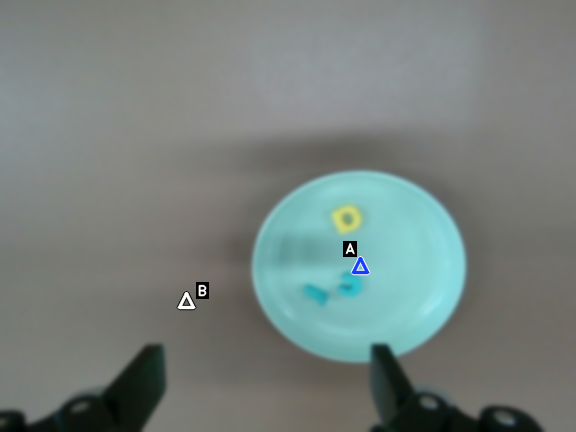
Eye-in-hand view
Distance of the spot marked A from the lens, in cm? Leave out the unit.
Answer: 34.8
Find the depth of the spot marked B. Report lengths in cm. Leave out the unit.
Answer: 38.9
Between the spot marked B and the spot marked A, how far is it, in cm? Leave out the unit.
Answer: 19.5
